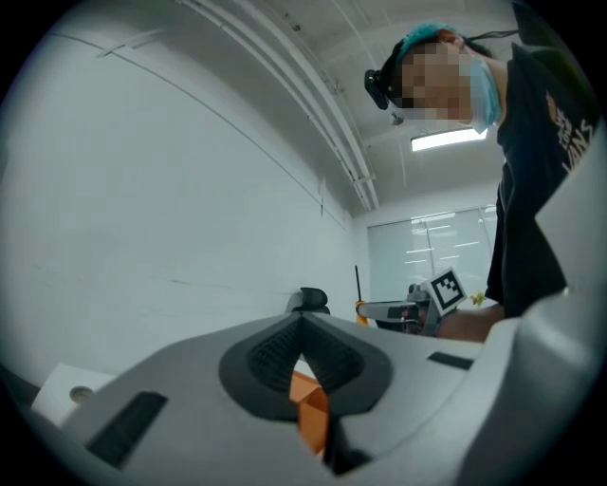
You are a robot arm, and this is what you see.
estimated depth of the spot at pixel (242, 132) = 90.3 cm
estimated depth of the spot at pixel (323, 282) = 156.0 cm
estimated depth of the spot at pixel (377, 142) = 205.4 cm
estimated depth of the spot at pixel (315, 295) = 116.2 cm
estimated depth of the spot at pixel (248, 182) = 92.1 cm
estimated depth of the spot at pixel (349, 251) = 240.7 cm
